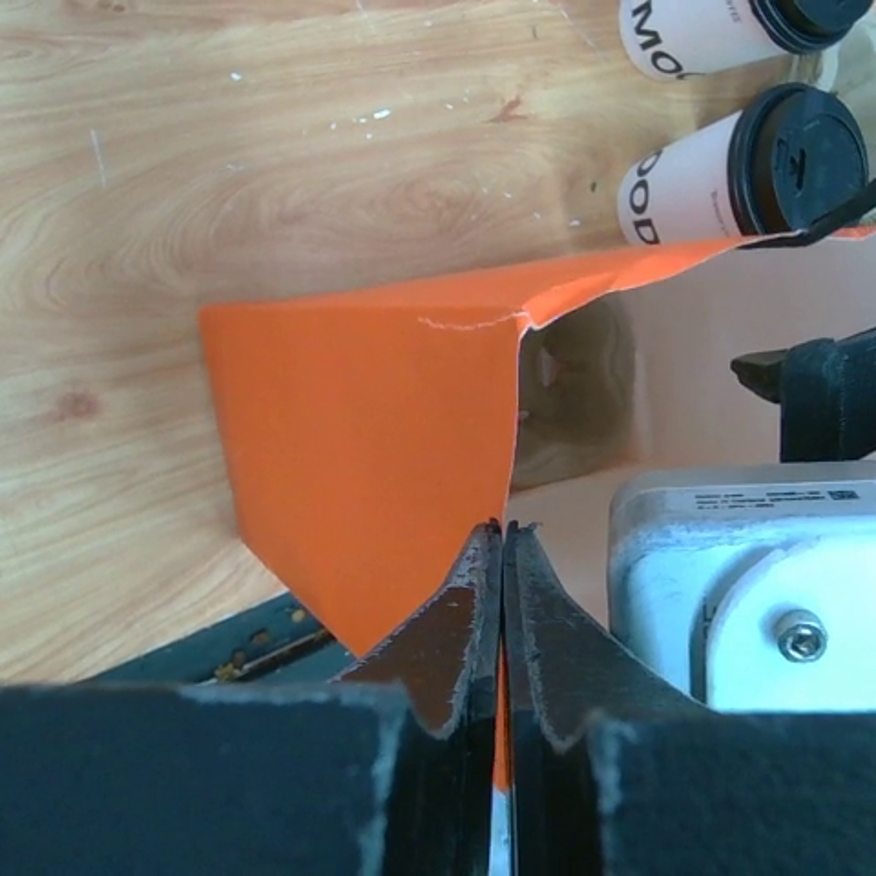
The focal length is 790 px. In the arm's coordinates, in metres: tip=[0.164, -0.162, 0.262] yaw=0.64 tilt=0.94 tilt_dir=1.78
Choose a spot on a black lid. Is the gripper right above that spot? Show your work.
Black lid: pixel (794, 150)
Going straight down, the gripper lands at: (503, 538)
Gap right in the image ≈ 0.236 m
Gap up in the image ≈ 0.145 m
Image right, in the arm's axes = (cos(yaw), sin(yaw)) = (cos(0.64), sin(0.64)) = (0.802, 0.597)
Image up, in the arm's axes = (-sin(yaw), cos(yaw)) = (-0.597, 0.802)
Move = gap right * image right + gap up * image up = 0.236 * (0.802, 0.597) + 0.145 * (-0.597, 0.802) = (0.103, 0.257) m
Target = tip + move = (0.164, -0.162) + (0.103, 0.257) = (0.267, 0.095) m
Distance to move = sqrt(0.103^2 + 0.257^2) = 0.277 m
Lined up (within 0.02 m)? 0.277 >= 0.02, so no
